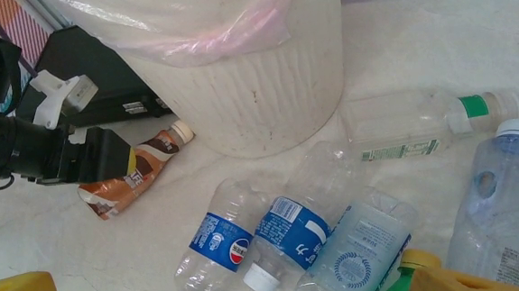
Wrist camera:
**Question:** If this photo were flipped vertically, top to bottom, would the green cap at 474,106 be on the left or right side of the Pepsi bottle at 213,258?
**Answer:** Right.

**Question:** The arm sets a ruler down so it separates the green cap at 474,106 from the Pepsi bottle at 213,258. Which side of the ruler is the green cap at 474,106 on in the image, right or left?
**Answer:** Right.

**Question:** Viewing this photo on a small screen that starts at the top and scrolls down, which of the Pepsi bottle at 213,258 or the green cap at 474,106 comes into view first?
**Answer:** The green cap.

